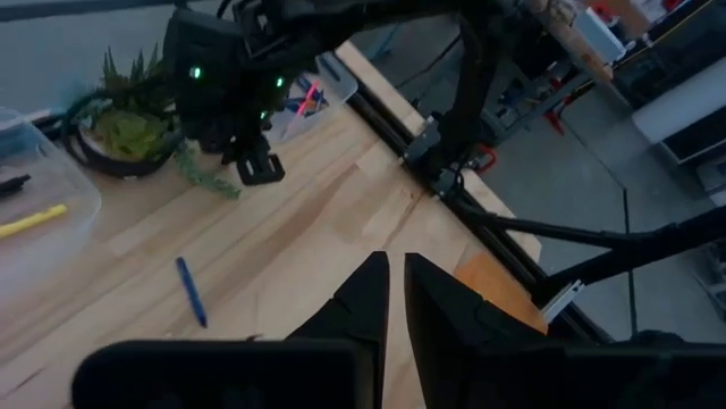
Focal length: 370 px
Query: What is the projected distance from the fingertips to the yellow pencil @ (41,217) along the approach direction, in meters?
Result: Around 0.247 m.
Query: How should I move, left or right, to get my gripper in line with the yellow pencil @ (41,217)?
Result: Left.
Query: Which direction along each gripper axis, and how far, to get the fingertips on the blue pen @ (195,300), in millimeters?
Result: Left by 207 mm, down by 189 mm and forward by 263 mm.
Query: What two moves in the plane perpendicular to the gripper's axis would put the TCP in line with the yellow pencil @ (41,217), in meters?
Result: Left by 0.342 m and down by 0.080 m.
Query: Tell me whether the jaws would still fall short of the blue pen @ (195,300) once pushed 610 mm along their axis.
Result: No.
